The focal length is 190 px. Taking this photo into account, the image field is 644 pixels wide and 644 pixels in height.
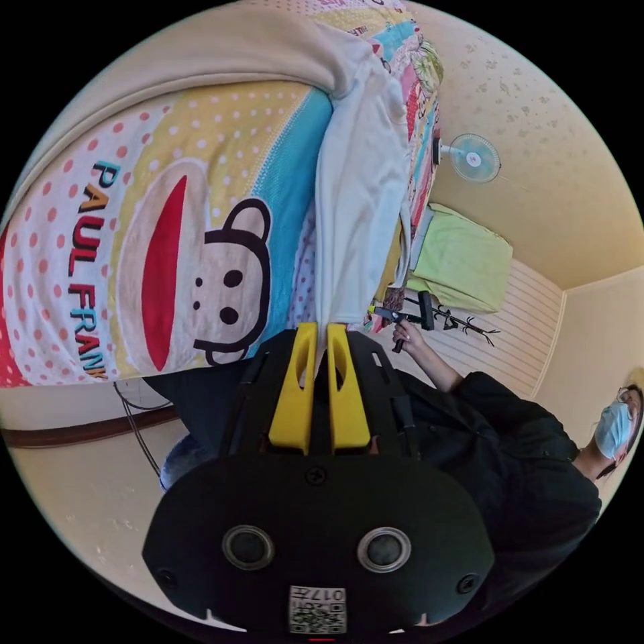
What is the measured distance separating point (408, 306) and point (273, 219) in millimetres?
2495

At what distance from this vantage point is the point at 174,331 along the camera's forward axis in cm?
16.2

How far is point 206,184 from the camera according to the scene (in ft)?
0.408

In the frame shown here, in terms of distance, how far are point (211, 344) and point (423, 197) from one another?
4.594 feet

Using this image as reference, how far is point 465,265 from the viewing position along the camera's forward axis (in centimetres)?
173.2

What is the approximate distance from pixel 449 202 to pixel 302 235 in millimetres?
2336

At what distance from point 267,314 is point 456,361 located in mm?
2640

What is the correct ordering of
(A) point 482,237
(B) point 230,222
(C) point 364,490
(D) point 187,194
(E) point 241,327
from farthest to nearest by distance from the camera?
(A) point 482,237
(E) point 241,327
(B) point 230,222
(D) point 187,194
(C) point 364,490

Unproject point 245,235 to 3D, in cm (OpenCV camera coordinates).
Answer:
(-9.1, -10.7, 18.9)

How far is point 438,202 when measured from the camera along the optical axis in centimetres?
167.1

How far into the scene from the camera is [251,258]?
0.689 ft

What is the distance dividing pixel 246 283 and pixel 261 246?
51 mm

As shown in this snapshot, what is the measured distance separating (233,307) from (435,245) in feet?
7.582

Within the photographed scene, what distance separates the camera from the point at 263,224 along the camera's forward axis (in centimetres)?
20.5

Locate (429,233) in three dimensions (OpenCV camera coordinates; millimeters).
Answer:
(1215, -1110, 1831)

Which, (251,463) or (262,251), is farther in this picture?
(262,251)

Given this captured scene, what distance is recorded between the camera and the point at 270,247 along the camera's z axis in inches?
9.07

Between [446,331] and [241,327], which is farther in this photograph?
[446,331]

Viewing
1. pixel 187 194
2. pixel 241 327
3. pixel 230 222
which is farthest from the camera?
pixel 241 327

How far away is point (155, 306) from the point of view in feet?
0.445

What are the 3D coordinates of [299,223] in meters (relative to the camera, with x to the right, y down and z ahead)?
(-0.040, -0.165, 0.264)

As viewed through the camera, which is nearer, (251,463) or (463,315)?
(251,463)

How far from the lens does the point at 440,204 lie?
1.690 metres
